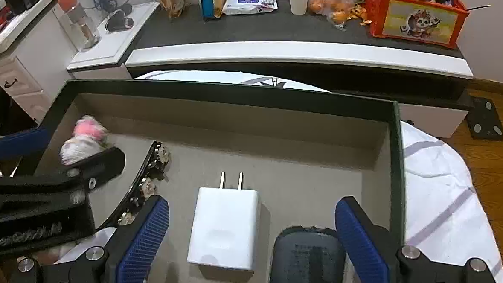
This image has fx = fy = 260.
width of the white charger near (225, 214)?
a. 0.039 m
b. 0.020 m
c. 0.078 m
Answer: a
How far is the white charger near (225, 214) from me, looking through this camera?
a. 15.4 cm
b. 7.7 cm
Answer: a
